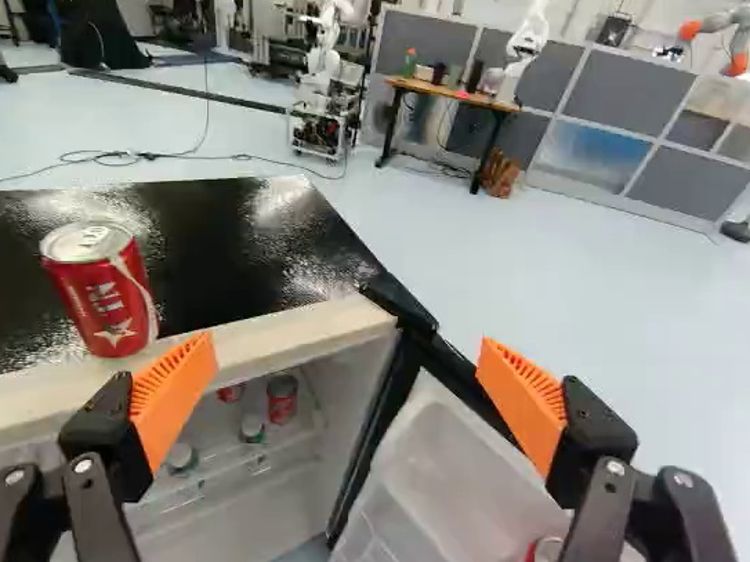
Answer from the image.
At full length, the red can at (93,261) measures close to 13.0 cm.
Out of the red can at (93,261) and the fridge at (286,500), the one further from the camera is the fridge.
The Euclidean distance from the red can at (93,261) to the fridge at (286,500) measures 80.9 cm.
